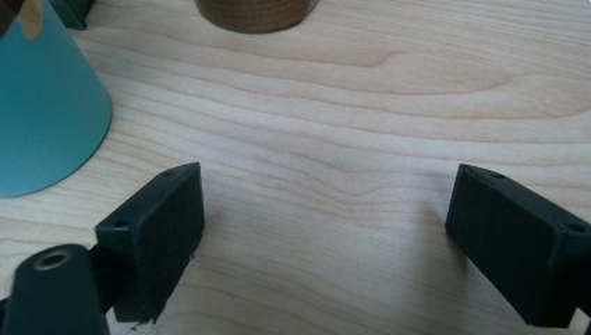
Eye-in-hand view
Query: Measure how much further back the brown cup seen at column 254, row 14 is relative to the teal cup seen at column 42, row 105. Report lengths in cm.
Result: The additional distance from the camera to the brown cup seen at column 254, row 14, beyond the teal cup seen at column 42, row 105, is 4.3 cm.
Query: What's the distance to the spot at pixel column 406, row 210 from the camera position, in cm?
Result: The depth at the spot at pixel column 406, row 210 is 10.4 cm.
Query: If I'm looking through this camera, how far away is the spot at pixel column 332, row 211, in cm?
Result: The camera sees the spot at pixel column 332, row 211 at a depth of 10.4 cm.
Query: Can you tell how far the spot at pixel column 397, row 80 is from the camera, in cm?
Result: The depth of the spot at pixel column 397, row 80 is 13.1 cm.
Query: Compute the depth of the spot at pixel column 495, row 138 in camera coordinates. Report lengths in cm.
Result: Relative to the camera, the spot at pixel column 495, row 138 sits at a depth of 11.7 cm.
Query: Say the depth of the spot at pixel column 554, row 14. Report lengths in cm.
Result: The picture puts the spot at pixel column 554, row 14 at a depth of 15.0 cm.
